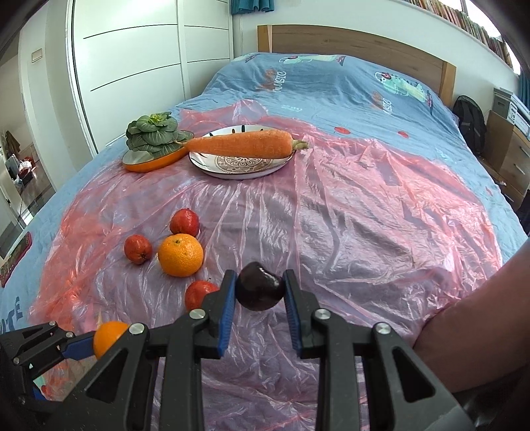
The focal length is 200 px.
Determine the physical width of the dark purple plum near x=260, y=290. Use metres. 0.027 m.
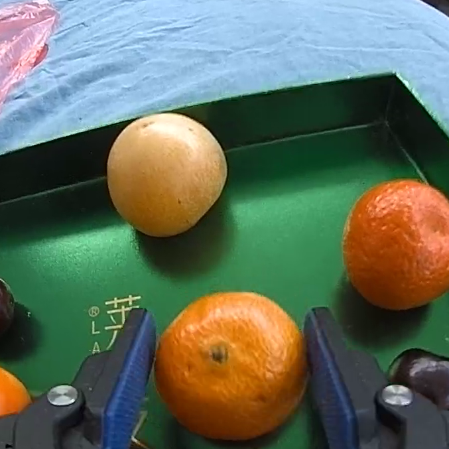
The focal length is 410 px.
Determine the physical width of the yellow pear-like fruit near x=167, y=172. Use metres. 0.049 m.
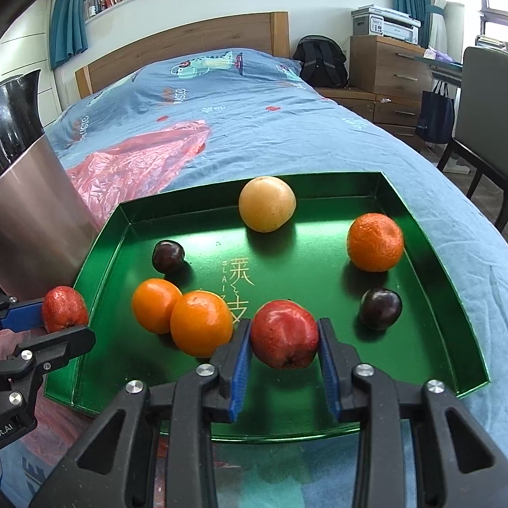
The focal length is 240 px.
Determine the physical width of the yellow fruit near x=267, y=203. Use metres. 0.050 m.
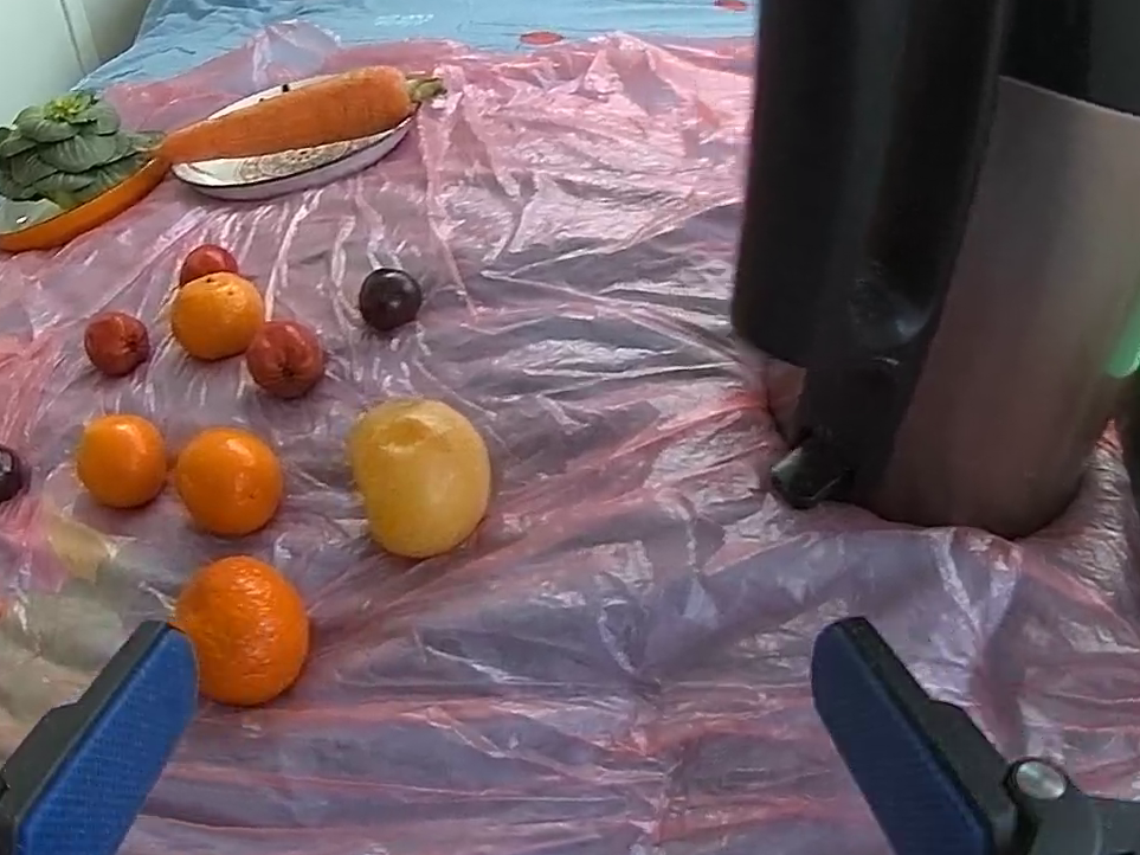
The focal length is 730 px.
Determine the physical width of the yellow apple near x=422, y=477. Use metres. 0.044 m.
